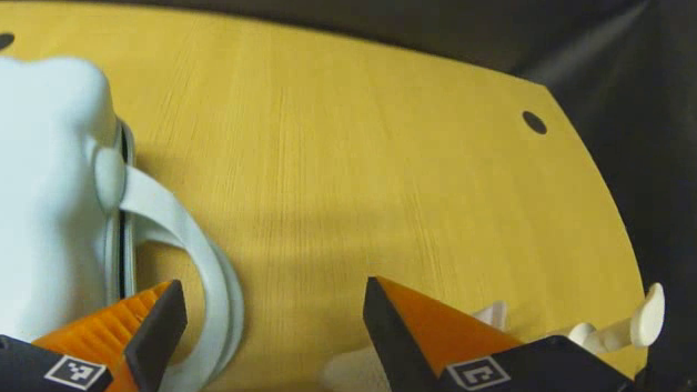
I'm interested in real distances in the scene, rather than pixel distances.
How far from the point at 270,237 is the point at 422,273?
0.14 m

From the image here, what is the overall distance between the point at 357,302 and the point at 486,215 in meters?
0.20

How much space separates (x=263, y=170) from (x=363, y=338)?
0.19m

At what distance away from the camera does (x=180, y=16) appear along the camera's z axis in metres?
0.41

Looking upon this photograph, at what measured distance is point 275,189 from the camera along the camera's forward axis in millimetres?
316

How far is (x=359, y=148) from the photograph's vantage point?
38.2 centimetres

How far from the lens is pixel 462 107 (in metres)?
0.50

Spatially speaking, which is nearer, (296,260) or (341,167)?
(296,260)

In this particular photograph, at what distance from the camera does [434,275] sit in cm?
32.8

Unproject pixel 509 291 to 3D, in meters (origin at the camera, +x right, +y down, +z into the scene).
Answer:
(0.178, 0.122, 0.349)

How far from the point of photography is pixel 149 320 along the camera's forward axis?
0.352ft

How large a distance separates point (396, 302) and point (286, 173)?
8.67 inches

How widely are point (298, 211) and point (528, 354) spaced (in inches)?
9.83

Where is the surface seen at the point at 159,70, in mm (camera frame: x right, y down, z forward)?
(-216, -161, 343)

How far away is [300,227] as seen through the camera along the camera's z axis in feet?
1.00

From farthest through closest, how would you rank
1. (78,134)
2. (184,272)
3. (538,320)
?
(538,320)
(184,272)
(78,134)

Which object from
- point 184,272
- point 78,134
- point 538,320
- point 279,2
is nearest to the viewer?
point 78,134

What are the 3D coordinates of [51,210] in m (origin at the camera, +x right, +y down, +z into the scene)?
(-0.120, 0.013, 0.109)

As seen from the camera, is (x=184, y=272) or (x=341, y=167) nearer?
(x=184, y=272)

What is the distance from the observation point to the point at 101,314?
102 millimetres

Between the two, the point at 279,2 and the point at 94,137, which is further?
the point at 279,2

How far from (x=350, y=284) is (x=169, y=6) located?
1.593 feet

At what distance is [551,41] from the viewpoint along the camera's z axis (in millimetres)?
525
